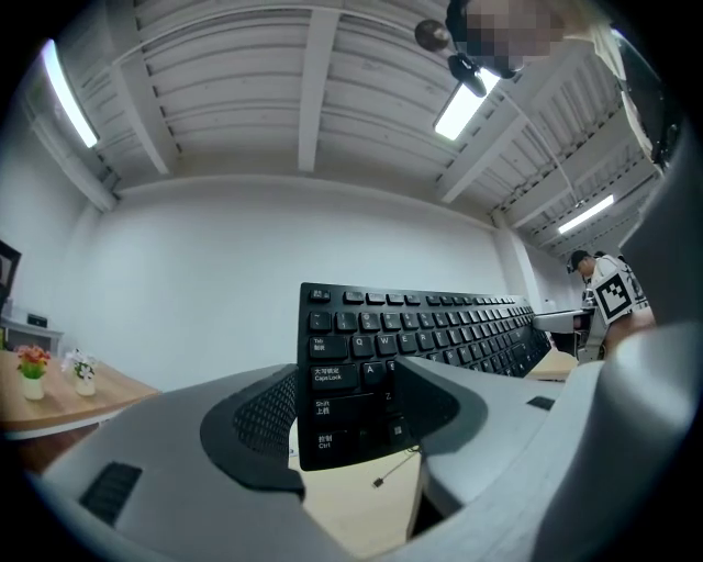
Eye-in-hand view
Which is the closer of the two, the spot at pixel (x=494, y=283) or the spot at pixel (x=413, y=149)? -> Going with the spot at pixel (x=413, y=149).
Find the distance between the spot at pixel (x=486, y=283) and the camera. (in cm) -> 180 centimeters from the camera.
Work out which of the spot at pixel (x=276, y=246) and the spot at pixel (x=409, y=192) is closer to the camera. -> The spot at pixel (x=276, y=246) sits closer.
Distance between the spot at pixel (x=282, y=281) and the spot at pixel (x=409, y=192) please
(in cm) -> approx 172 centimeters
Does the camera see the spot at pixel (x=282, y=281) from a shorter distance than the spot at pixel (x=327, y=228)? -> yes
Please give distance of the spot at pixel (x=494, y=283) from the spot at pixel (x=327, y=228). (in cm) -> The distance is about 229 centimeters.
